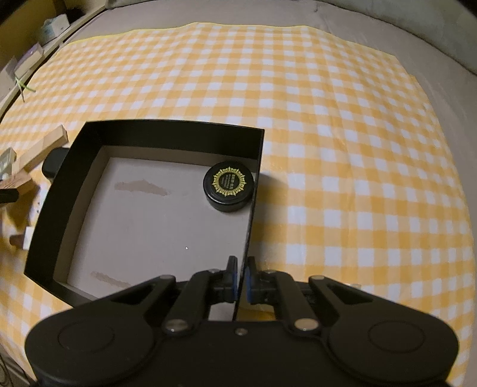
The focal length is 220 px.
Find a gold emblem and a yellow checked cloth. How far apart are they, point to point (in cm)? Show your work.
Gold emblem: at (234, 172), depth ≈ 22.0 cm
Yellow checked cloth: at (361, 199), depth ≈ 22.8 cm
Offset across the image ≈ 14.6 cm
Depth offset = 22.8 - 22.0 = 0.8 cm
Distance = sqrt(offset across the image^2 + depth offset^2) = sqrt(14.6^2 + 0.8^2) = 14.6 cm
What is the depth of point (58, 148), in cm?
22.6
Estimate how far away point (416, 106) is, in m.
0.305
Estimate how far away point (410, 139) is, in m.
0.270
